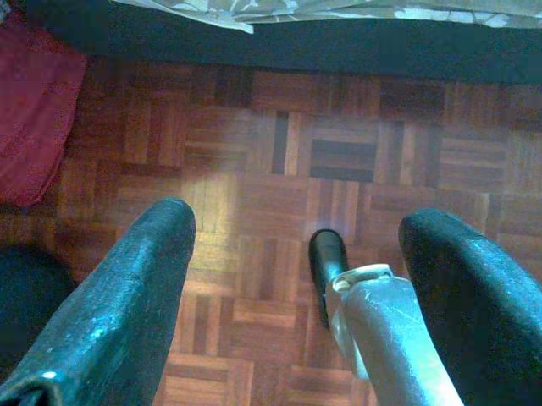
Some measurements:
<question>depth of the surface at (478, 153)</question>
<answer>666 millimetres</answer>
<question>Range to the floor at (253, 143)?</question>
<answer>684 millimetres</answer>
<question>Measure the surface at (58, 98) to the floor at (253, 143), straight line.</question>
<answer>370 millimetres</answer>
